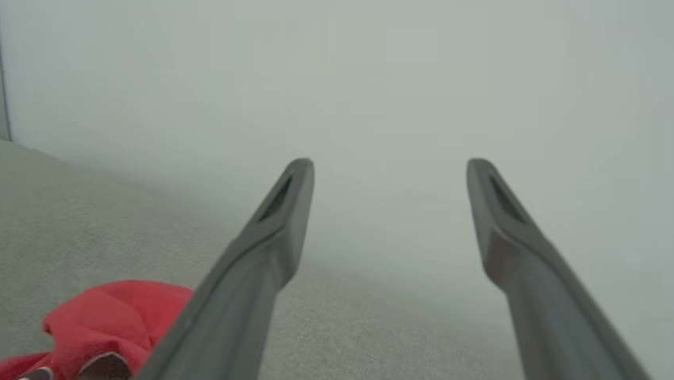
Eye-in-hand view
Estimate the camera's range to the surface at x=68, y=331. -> Somewhere near 25.8 centimeters.
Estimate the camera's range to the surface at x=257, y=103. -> Somewhere near 60.9 centimeters.
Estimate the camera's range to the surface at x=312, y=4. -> Somewhere near 52.0 centimeters.
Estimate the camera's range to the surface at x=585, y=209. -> Somewhere near 45.9 centimeters.
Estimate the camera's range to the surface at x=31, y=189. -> Somewhere near 51.9 centimeters.
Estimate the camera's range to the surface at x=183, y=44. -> Somewhere near 63.1 centimeters.
